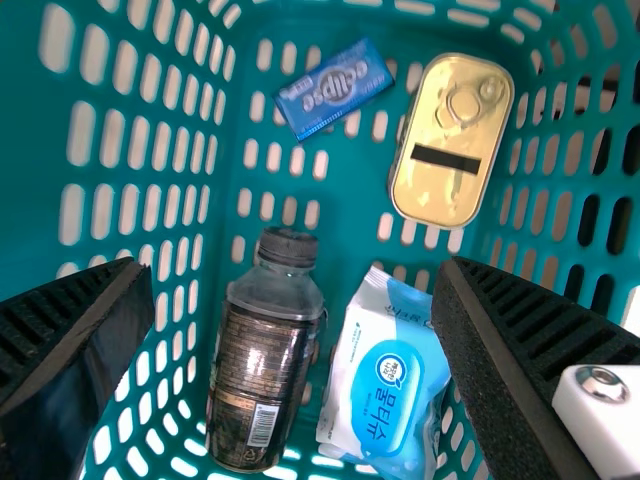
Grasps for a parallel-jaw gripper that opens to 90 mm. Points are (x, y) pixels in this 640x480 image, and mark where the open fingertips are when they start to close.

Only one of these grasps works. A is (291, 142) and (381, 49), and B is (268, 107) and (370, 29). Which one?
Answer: A

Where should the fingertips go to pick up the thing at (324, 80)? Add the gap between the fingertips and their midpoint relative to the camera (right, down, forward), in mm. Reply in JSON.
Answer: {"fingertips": [[312, 56], [354, 130]], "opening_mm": 60, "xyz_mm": [10, -100, 278]}

